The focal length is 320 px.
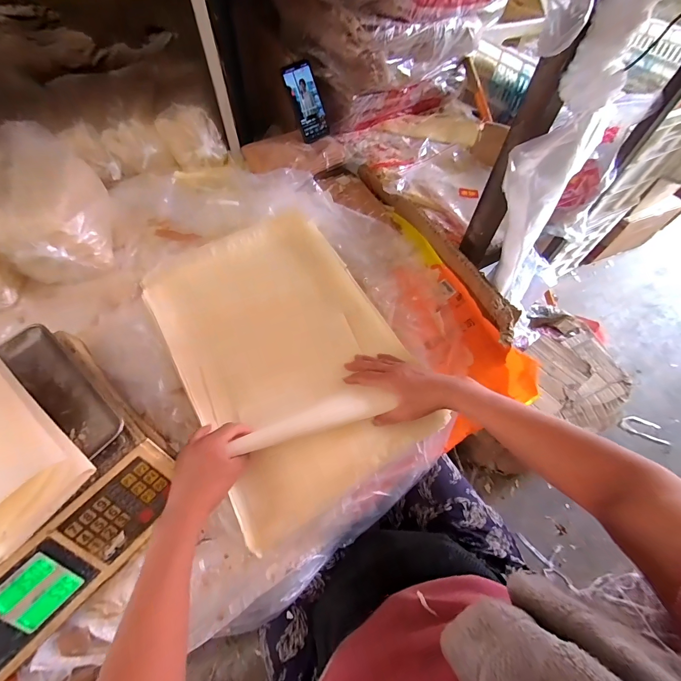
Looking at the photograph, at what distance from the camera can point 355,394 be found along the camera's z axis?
47.4 centimetres

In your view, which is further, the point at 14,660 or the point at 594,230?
the point at 594,230

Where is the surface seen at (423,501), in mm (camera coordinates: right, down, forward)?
(131, 253, 508)

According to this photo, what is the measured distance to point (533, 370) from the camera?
503 millimetres

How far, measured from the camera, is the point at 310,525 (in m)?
0.436

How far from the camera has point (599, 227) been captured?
112.1cm

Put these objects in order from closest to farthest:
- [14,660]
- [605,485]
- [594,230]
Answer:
[605,485]
[14,660]
[594,230]

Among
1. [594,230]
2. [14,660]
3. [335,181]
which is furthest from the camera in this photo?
[594,230]

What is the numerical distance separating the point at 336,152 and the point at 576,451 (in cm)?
77.3

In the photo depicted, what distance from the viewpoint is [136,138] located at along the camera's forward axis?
71.8 cm

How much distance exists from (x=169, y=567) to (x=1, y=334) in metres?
0.507

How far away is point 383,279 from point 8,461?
21.85 inches

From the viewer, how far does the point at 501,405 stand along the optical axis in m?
0.388

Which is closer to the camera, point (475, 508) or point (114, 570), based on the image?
point (114, 570)

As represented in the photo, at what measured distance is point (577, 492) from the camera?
1.103 ft

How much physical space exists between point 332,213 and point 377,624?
657mm

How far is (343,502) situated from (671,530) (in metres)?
0.330

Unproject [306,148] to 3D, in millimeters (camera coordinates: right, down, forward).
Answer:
(-83, -469, 789)

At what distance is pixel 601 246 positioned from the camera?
1306 millimetres

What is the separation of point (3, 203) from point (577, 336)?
1397mm

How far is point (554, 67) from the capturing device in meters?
0.362

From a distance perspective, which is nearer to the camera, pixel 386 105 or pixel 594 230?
pixel 386 105

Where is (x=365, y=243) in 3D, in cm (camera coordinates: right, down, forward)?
(5.0, -19.2, 63.9)
